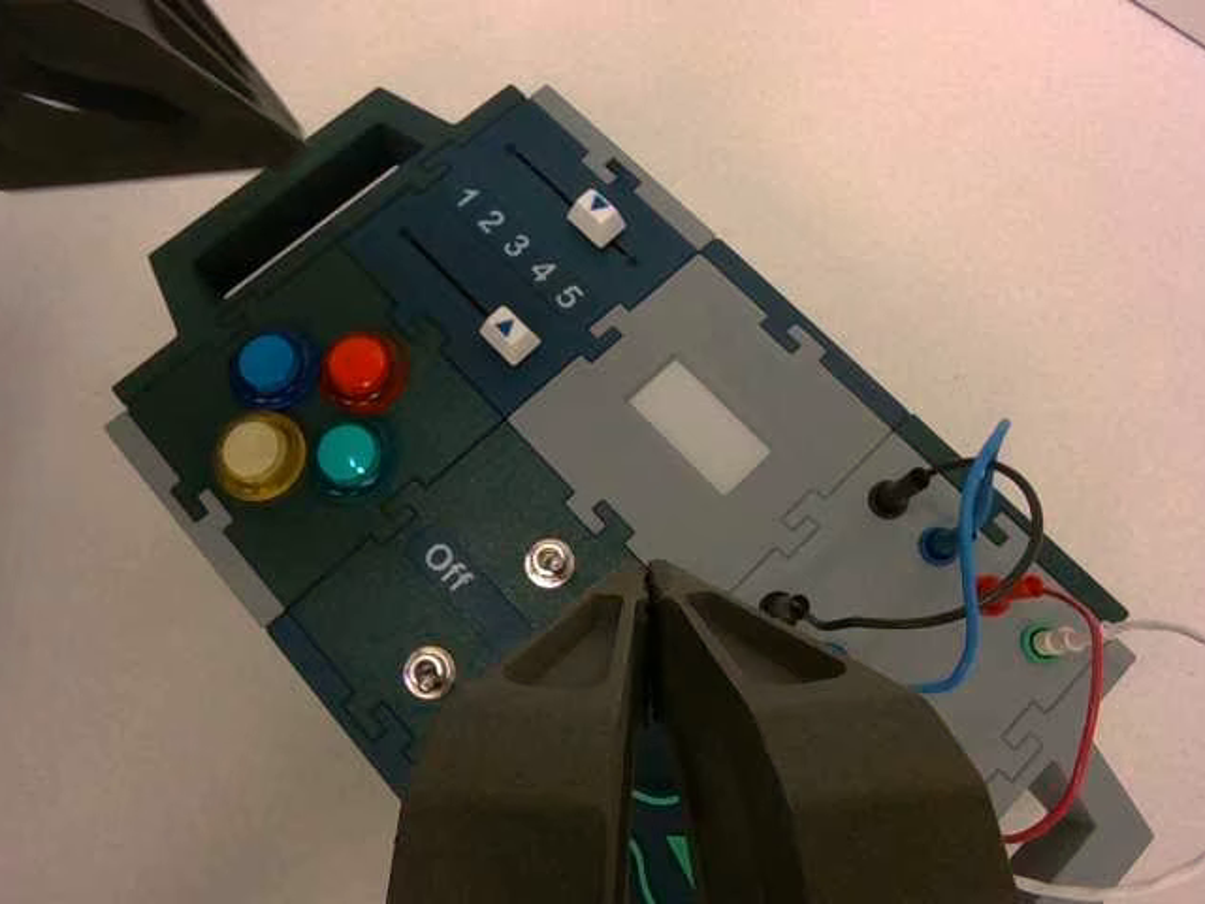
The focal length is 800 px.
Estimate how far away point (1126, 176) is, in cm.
41.1
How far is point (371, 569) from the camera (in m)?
0.271
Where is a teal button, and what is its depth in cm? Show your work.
Position in the image: (349, 447)
Edge pixels: (349, 424), (349, 490)
Span in pixels = 490 − 424 = 66 px
Real span ≈ 2.3 cm
Depth = focal length × real span ÷ span in pixels = 800 × 2.3 ÷ 66 = 27.9 cm
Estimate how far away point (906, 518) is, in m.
0.276
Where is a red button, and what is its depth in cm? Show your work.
Position in the image: (364, 362)
Edge pixels: (324, 373), (403, 373)
Span in pixels = 403 − 324 = 79 px
Real span ≈ 2.7 cm
Depth = focal length × real span ÷ span in pixels = 800 × 2.7 ÷ 79 = 27.3 cm
